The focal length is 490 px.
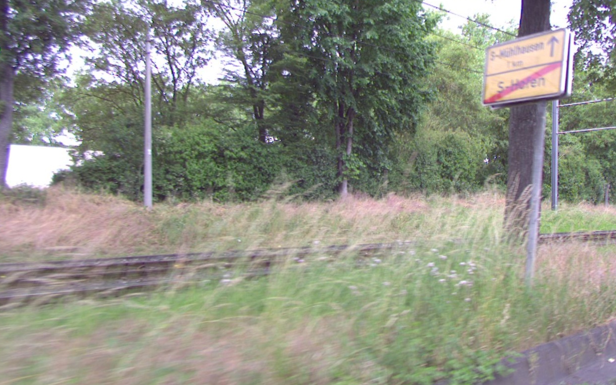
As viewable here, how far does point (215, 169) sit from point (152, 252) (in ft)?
16.9

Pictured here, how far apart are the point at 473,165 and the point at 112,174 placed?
19.0m

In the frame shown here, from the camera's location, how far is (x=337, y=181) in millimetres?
20751

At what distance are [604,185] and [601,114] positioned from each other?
6.86 meters

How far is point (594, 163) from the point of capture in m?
35.0

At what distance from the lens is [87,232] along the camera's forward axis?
1411 centimetres

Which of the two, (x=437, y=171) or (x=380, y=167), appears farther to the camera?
(x=437, y=171)

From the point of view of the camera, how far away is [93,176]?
16.7 meters

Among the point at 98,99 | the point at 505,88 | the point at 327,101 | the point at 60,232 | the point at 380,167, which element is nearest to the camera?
the point at 505,88

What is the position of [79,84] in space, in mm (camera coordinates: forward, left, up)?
(20581, 8941, 4082)

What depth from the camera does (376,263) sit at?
4.78m

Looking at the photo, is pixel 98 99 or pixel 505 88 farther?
pixel 98 99

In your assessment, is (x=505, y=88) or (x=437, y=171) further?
(x=437, y=171)

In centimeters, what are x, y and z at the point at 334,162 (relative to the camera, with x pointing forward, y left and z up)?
(2102, -117, 121)

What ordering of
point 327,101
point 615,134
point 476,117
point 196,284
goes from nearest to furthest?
point 196,284 < point 327,101 < point 476,117 < point 615,134

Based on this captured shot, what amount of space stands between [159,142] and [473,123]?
19.0 metres

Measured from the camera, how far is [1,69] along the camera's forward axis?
1443 cm

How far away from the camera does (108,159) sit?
17.0 m

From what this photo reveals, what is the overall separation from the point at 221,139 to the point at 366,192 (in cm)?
708

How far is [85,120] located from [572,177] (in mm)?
30328

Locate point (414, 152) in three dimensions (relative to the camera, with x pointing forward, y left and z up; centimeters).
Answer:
(2517, -552, 199)

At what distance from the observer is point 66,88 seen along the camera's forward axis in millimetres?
18428

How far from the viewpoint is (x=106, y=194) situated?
1622 centimetres
